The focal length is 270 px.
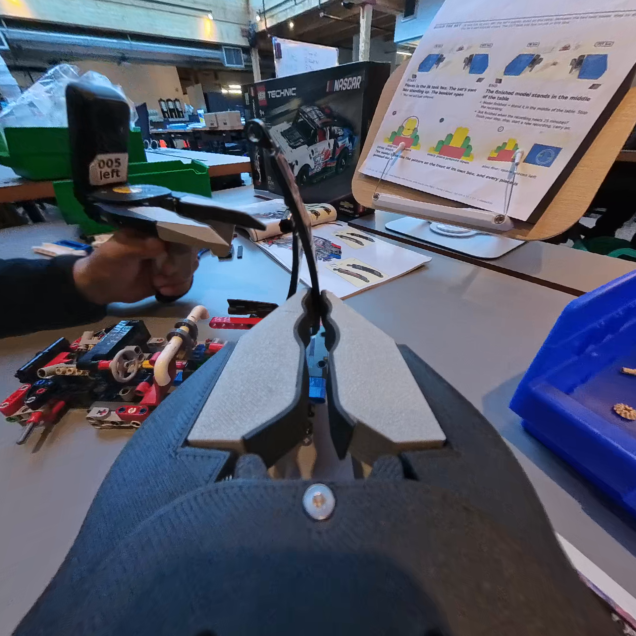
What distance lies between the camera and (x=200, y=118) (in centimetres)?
442.0

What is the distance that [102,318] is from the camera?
31.9 cm

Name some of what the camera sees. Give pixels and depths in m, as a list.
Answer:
- model [120, 371]: 0.189 m
- loose red beam [234, 323]: 0.218 m
- long black lego panel [292, 206]: 0.104 m
- stand [499, 120]: 0.362 m

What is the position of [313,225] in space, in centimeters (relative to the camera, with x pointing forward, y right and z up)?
(54.9, -1.0, 19.1)

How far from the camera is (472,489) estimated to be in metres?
0.06

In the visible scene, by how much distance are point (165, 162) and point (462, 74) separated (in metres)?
0.70

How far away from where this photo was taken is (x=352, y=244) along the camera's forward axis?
1.560 feet

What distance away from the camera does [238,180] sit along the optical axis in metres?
0.96

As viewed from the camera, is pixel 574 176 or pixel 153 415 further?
pixel 574 176

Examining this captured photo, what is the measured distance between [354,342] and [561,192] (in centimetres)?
39.7

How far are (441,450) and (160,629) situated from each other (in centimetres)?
5.8

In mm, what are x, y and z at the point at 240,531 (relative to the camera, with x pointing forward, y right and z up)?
(46, -13, -37)

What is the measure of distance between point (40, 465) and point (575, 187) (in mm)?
575

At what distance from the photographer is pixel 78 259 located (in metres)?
0.29

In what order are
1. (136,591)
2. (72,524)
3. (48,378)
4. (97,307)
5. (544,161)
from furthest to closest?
(544,161)
(97,307)
(48,378)
(72,524)
(136,591)

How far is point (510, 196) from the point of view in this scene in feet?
1.12

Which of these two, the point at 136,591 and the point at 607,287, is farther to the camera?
the point at 607,287

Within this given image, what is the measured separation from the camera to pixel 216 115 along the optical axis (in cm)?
292.2
